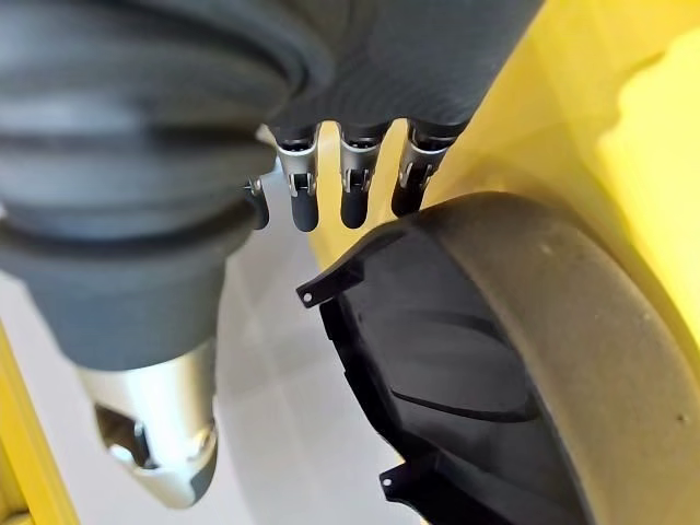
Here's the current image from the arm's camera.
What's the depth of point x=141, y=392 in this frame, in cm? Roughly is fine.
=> I'd estimate 7 cm.
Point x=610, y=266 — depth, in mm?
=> It's 102 mm away.
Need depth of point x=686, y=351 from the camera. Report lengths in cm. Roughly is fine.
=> It's roughly 12 cm from the lens.
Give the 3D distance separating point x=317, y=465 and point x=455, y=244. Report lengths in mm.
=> I'd say 556 mm.
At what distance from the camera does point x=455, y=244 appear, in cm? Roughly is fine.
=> About 10 cm.
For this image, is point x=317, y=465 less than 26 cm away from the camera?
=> Nope.
